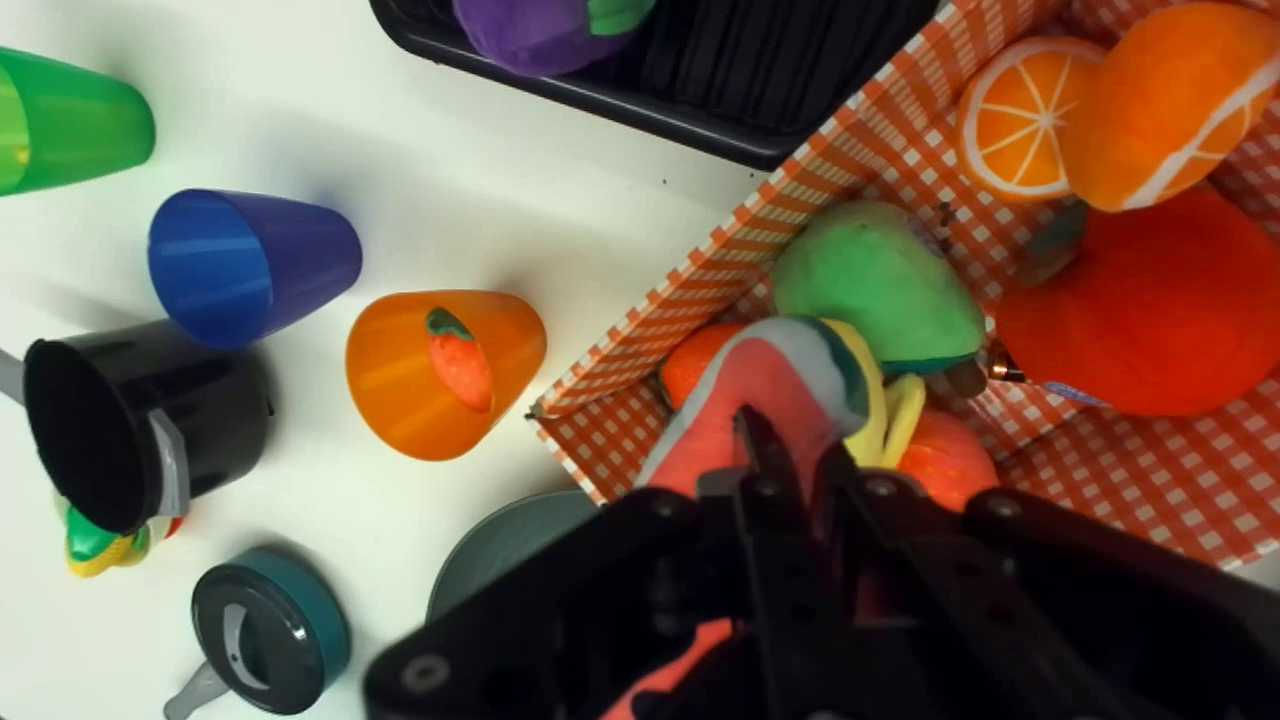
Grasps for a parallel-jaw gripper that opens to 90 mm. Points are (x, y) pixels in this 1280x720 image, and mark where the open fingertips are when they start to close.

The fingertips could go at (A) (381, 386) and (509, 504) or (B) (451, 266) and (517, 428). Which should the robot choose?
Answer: B

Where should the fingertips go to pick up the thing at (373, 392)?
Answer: [[441, 270], [519, 427]]

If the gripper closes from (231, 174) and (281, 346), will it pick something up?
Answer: Yes

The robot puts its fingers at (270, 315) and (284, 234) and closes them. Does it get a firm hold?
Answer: No

